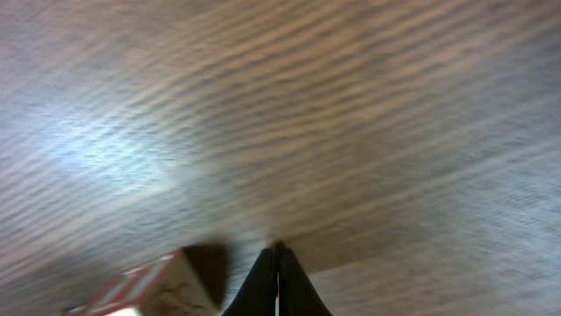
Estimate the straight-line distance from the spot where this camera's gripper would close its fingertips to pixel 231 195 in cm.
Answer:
2.7

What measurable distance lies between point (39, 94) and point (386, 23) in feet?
0.375

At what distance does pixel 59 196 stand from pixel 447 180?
0.438 feet

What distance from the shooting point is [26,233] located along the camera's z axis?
0.109 meters

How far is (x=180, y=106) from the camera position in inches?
3.60

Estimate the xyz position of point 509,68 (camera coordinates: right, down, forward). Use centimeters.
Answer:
(6.5, -2.5, 7.8)

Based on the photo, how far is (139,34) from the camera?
3.47 inches

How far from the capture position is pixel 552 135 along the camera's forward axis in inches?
3.17

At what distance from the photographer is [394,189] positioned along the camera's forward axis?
0.291ft

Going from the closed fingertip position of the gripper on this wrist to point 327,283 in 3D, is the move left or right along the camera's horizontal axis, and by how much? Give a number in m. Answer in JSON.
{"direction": "right", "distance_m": 0.017}

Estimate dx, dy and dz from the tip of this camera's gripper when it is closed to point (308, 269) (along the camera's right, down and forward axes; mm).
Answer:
(11, 4, 3)

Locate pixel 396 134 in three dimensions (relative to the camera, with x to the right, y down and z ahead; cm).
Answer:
(3.6, -0.7, 8.5)

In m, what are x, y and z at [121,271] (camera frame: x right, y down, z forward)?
(-0.059, 0.044, 0.107)

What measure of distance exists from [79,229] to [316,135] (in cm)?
9.4

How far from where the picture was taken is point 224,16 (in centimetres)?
8.4

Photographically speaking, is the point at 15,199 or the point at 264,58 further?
the point at 15,199

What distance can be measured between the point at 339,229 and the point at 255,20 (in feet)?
0.230

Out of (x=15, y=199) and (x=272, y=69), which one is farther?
(x=15, y=199)

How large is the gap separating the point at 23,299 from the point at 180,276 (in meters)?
0.078

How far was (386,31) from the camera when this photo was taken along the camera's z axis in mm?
80

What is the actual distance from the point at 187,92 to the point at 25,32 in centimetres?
5.8

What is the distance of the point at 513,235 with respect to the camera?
0.088 m

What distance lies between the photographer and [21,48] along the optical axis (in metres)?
0.094
